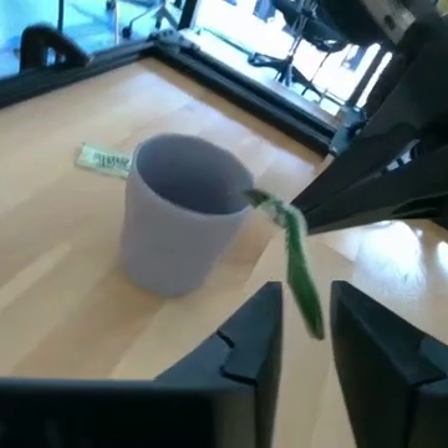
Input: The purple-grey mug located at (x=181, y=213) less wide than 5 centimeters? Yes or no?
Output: no
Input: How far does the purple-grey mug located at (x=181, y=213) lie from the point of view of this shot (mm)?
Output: 248 millimeters
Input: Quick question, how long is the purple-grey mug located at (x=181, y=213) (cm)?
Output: 12.2 centimeters
